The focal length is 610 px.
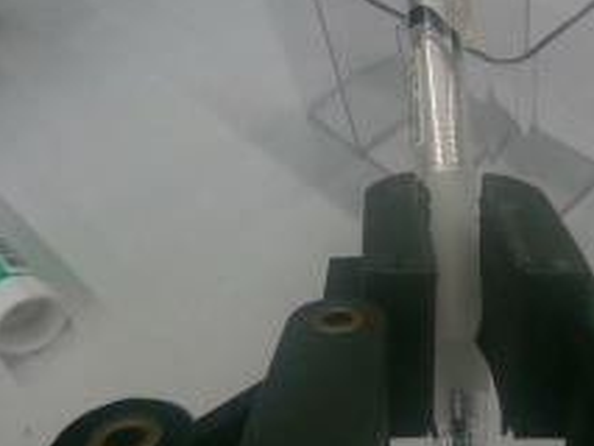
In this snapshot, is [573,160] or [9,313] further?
[9,313]

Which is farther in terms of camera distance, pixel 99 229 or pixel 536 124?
pixel 99 229

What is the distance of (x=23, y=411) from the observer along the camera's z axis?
226 millimetres

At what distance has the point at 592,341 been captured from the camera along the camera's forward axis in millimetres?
68

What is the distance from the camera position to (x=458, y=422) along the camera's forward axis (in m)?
0.09

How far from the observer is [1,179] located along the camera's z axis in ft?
1.02

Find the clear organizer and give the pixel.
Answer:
[472,65]

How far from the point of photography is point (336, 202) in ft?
0.81

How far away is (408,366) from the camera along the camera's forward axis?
0.08 metres

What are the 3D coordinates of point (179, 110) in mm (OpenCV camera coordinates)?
(-55, -55, 311)

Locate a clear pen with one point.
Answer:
[439, 107]

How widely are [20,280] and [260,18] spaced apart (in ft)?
0.63

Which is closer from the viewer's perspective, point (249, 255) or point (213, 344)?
point (213, 344)

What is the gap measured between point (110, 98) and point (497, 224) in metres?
0.28

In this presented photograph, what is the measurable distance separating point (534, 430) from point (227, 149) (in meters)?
0.22

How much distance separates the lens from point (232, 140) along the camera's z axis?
0.29 metres

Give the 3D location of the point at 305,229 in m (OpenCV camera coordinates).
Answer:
(0.004, 0.003, 0.242)

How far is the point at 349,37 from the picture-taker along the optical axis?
0.658ft

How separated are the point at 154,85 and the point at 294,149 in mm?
99
